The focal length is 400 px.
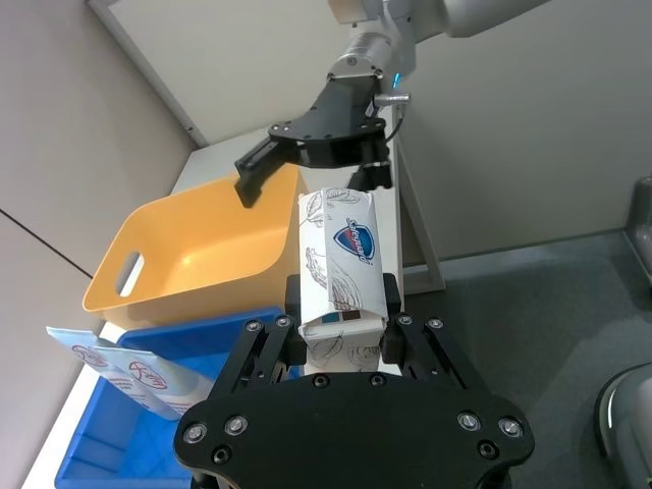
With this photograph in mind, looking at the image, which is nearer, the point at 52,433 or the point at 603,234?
the point at 52,433

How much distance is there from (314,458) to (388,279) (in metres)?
0.087

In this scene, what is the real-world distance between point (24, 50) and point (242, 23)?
1.154 ft

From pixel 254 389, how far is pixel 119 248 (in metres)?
0.476

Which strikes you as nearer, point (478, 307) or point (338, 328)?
point (338, 328)

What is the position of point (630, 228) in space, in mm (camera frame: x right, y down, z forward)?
(887, -49, 1154)

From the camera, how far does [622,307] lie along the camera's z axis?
111.3cm

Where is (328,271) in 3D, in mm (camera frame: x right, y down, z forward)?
(1, 10, 158)

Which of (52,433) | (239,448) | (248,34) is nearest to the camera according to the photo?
(239,448)

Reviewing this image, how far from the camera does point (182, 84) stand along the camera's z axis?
836 mm

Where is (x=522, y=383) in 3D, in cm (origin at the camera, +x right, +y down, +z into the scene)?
(52.0, 36.5, 105.2)

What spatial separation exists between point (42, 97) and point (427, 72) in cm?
68.1

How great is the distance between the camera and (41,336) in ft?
1.807

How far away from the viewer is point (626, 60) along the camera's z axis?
2.566 ft

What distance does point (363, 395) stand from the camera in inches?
4.63

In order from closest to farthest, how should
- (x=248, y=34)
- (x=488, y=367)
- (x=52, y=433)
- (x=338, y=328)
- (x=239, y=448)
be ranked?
(x=239, y=448)
(x=338, y=328)
(x=52, y=433)
(x=248, y=34)
(x=488, y=367)

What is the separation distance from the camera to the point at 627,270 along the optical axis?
46.74 inches

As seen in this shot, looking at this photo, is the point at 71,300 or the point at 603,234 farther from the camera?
the point at 603,234

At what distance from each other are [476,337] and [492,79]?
2.374 feet

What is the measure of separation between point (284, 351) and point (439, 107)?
2.735 ft

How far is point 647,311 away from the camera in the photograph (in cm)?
108.4

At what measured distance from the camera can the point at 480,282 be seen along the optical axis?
1.319 meters

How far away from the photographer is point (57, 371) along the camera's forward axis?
566 millimetres
